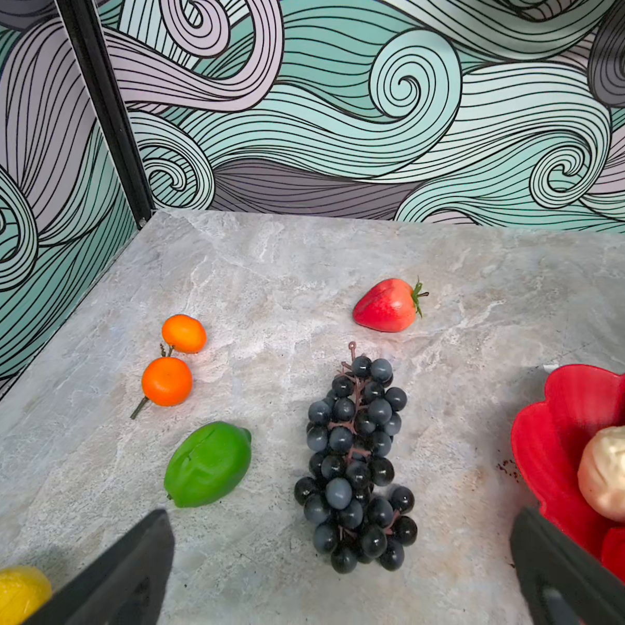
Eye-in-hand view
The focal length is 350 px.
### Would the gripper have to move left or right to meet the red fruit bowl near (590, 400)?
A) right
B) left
A

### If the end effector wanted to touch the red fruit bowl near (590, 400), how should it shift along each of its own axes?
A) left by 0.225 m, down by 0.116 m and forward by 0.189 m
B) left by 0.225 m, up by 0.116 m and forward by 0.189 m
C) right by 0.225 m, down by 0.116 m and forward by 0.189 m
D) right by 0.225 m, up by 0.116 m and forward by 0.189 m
C

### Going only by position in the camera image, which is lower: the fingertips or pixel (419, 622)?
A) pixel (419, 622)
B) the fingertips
A

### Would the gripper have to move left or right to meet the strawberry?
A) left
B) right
B

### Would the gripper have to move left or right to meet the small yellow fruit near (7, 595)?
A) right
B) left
B

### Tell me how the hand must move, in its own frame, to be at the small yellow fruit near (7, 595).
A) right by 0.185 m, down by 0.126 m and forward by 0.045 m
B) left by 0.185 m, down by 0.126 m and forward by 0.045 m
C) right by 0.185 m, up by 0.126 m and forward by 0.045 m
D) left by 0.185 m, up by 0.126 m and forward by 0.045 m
B

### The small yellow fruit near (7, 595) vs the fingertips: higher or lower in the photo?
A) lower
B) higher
A

